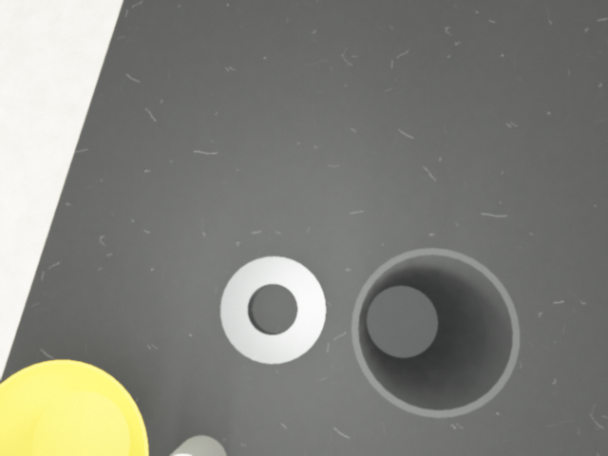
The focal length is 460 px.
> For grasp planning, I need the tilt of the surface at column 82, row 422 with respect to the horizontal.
Around 0 degrees.
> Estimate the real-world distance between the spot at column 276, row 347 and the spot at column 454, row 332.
Around 10.6 cm.
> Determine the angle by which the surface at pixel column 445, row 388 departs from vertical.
Around 7 degrees.
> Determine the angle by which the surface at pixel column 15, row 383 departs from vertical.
Around 32 degrees.
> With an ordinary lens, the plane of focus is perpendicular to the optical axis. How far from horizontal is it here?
Around 10 degrees.
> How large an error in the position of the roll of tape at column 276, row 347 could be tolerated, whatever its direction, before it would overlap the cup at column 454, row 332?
Around 2.2 cm.
